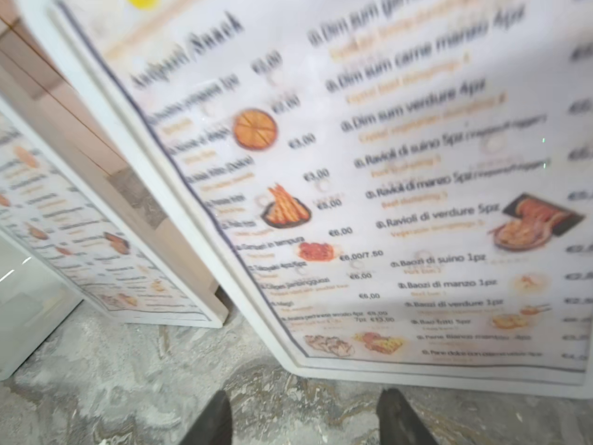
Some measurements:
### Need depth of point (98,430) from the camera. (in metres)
approximately 0.288 meters

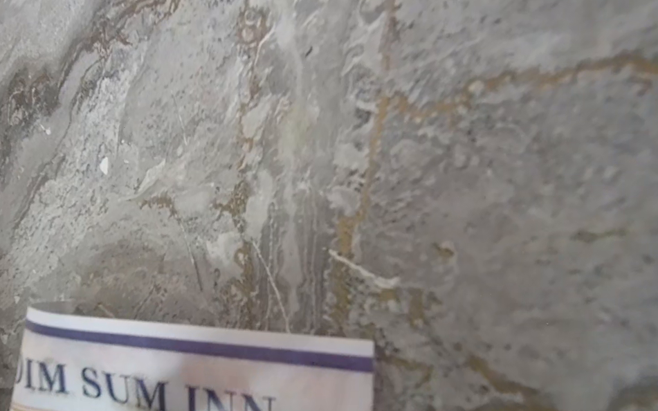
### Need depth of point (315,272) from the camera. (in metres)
approximately 0.113 meters

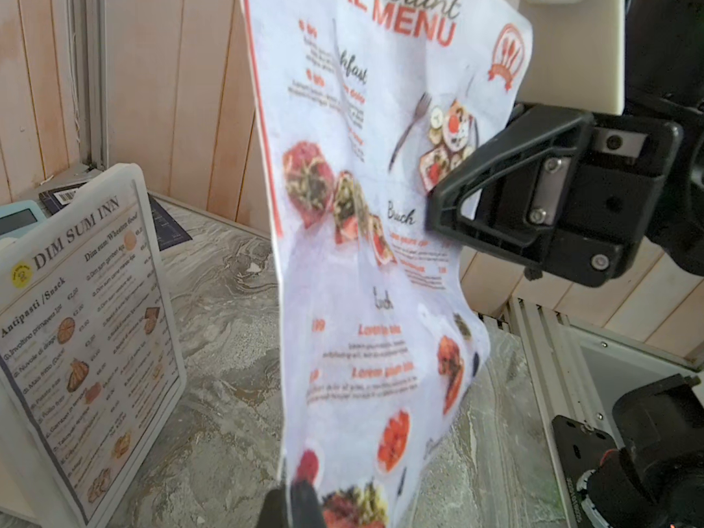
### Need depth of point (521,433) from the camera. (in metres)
approximately 0.525 meters

